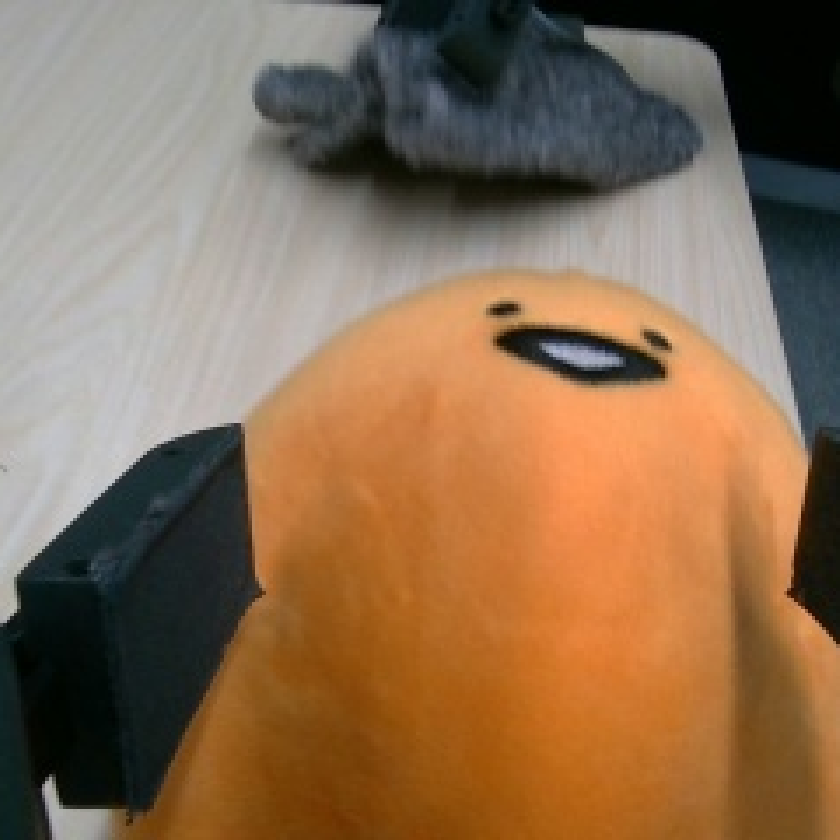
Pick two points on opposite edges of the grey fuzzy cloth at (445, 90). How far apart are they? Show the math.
Actual size ≈ 18.0 cm
Opposite edges: (261, 75), (679, 110)
Size in the image = √((679 − 261)² + (110 − 75)²) = 419 px
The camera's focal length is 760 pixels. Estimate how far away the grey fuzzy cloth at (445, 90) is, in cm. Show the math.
Depth = focal length × actual size ÷ size in the image = 760 × 18.0 ÷ 419 = 32.6 cm
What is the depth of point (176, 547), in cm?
7.3
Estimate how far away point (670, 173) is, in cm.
33.4
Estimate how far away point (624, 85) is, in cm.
32.5
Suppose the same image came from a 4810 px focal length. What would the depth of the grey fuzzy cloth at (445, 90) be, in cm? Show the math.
Depth = focal length × actual size ÷ size in the image = 4810 × 18.0 ÷ 419 = 206.6 cm
